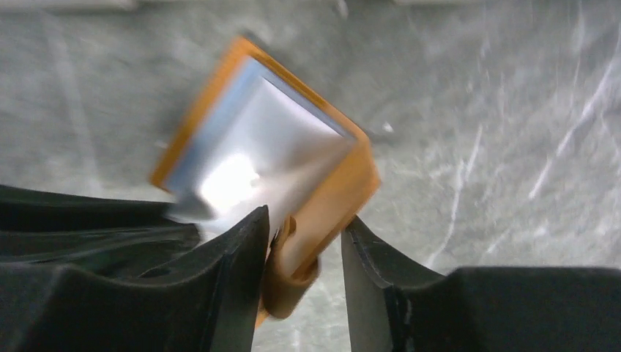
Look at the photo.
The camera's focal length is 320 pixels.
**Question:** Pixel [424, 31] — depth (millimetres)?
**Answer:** 161 millimetres

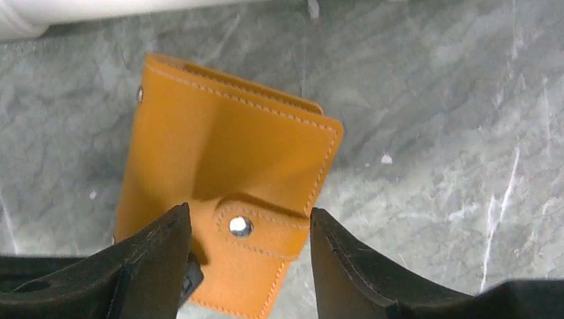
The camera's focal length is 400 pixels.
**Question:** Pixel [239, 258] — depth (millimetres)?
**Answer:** 167 millimetres

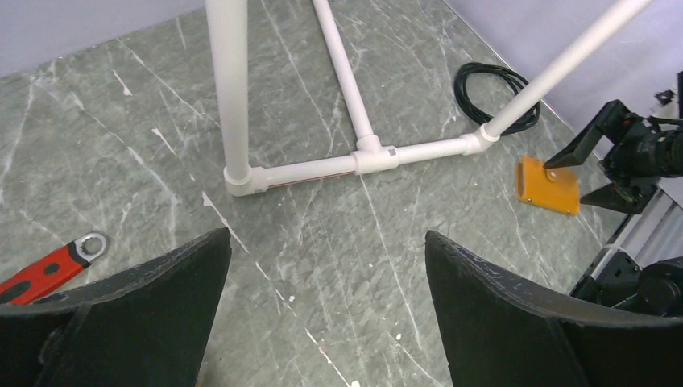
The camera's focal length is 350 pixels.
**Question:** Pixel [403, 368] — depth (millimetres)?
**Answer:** 422 millimetres

